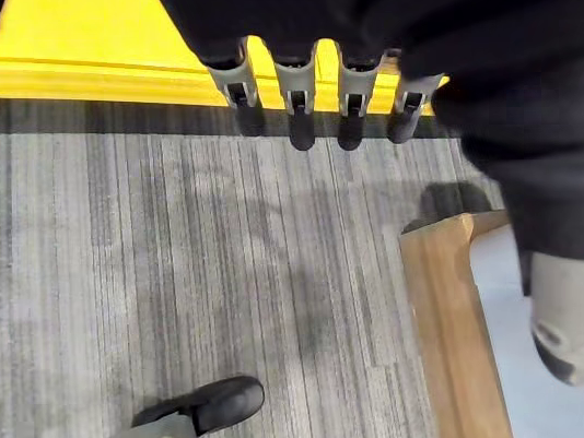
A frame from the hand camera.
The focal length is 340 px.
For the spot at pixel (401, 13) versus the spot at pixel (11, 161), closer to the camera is the spot at pixel (401, 13).
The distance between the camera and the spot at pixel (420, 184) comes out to 74.8 cm.
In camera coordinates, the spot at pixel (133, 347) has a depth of 55.5 cm.
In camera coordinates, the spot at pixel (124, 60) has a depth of 41.4 cm.
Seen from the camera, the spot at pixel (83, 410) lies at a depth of 52.2 cm.
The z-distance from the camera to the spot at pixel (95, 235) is 58.2 cm.
